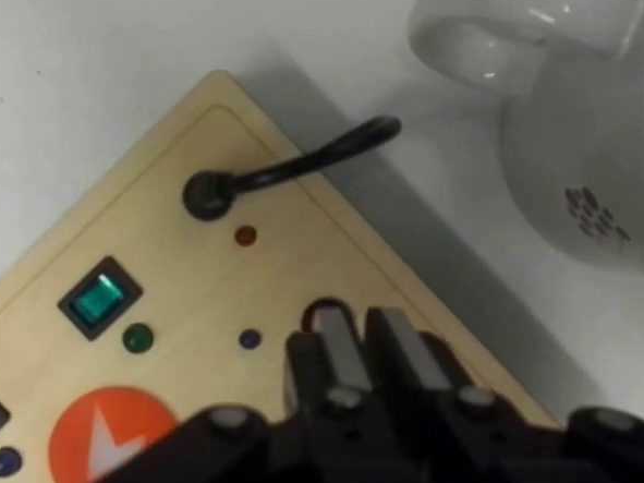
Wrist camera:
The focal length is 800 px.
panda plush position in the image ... can't see any panda plush
pixel <290, 70> camera distance ... 248 millimeters
board (x, y) ... <187, 359>
camera range to pixel <104, 105> ... 247 millimeters
